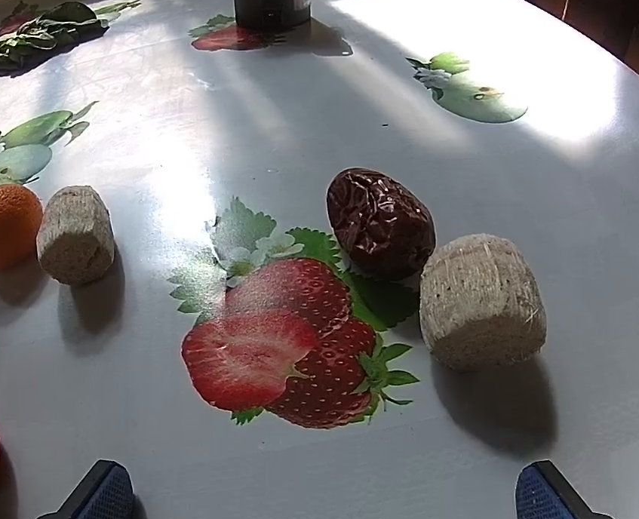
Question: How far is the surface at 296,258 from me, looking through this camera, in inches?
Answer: 6.1 inches.

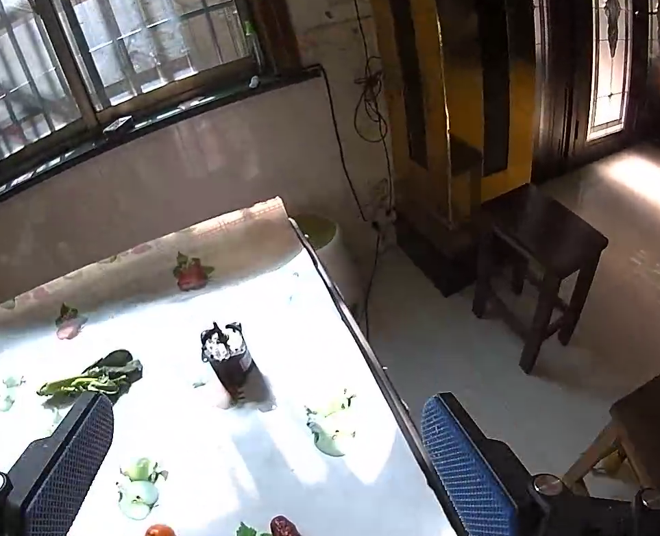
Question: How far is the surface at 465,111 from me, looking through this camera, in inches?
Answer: 46.7 inches.

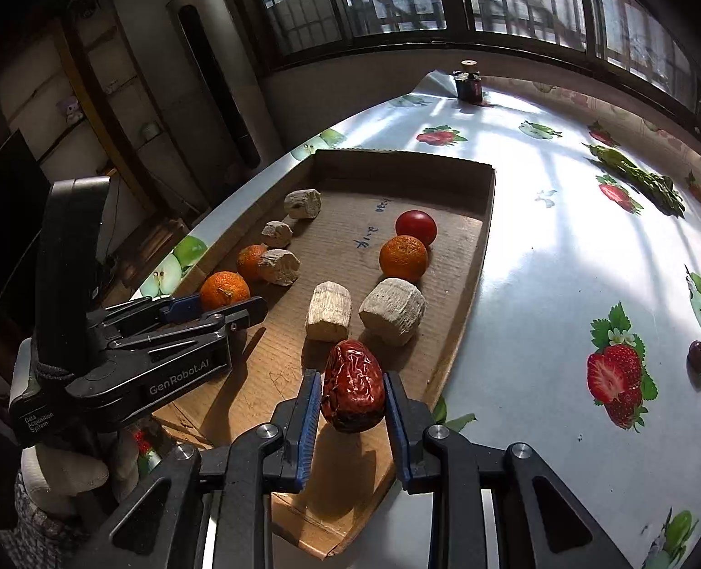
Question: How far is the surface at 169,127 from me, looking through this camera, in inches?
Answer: 51.6 inches.

